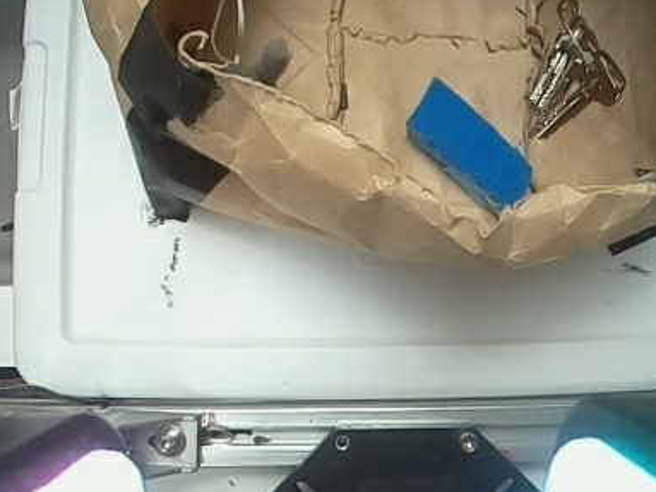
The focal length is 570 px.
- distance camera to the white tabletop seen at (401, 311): 28.0 centimeters.
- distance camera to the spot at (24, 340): 28.2 centimeters.
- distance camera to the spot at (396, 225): 17.2 centimeters.
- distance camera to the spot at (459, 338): 27.8 centimeters.
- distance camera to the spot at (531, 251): 16.9 centimeters.
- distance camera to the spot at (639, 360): 27.5 centimeters.
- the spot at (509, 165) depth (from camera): 26.7 centimeters.
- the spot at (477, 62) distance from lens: 29.3 centimeters.
